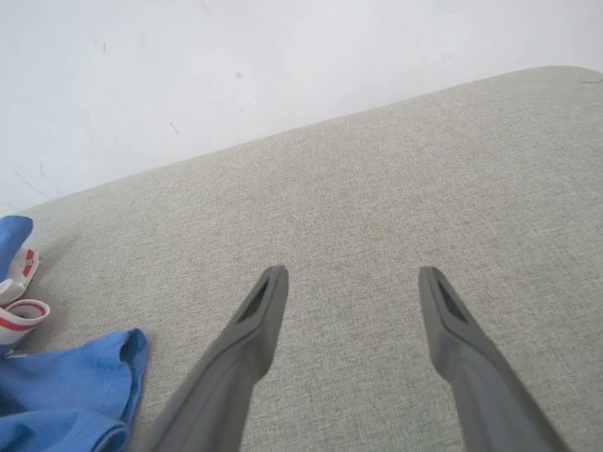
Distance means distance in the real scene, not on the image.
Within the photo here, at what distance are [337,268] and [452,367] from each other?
133 mm

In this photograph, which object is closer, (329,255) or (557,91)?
(329,255)

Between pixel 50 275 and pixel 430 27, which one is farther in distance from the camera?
pixel 430 27

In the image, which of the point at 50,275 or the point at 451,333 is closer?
the point at 451,333

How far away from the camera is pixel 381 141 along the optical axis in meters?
0.318

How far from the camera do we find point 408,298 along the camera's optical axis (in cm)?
17.9

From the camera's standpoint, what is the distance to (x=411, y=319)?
171 mm

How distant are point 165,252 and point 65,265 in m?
0.090

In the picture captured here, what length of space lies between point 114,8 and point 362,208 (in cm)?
42.9

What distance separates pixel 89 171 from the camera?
0.599 meters

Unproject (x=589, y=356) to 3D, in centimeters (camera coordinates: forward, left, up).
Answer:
(13.4, -12.8, -5.9)

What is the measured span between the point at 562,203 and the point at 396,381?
0.513 feet

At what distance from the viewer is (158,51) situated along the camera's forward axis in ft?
1.600

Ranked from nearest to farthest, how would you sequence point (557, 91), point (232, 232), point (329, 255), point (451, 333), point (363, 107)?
point (451, 333) < point (329, 255) < point (232, 232) < point (557, 91) < point (363, 107)

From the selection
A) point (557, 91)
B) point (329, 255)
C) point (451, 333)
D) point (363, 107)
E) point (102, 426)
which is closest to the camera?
point (451, 333)

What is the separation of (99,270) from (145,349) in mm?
100

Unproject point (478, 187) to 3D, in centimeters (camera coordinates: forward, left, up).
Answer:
(22.9, -12.4, 2.7)

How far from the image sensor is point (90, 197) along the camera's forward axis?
41.2 cm

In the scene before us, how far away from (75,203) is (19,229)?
126 mm

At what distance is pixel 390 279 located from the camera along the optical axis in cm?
19.1

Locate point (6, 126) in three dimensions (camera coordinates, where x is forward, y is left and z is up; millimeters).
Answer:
(547, 423, 143)

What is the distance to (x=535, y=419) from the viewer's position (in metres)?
0.056

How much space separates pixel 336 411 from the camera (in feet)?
0.495
